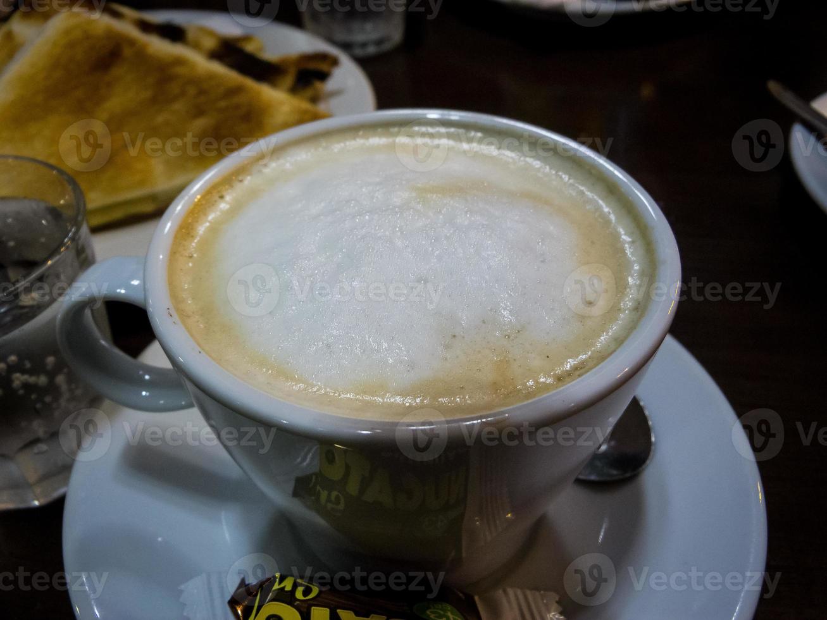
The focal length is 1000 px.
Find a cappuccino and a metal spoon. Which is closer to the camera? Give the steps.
Cappuccino: pixel (410, 271), depth ≈ 19.3 cm
Metal spoon: pixel (622, 448), depth ≈ 22.3 cm
Compare the depths: 19.3 < 22.3
Answer: cappuccino
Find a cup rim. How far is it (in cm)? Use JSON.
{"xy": [388, 431], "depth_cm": 16.3}
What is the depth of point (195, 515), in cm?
21.7
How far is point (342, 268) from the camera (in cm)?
19.5
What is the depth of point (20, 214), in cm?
26.2
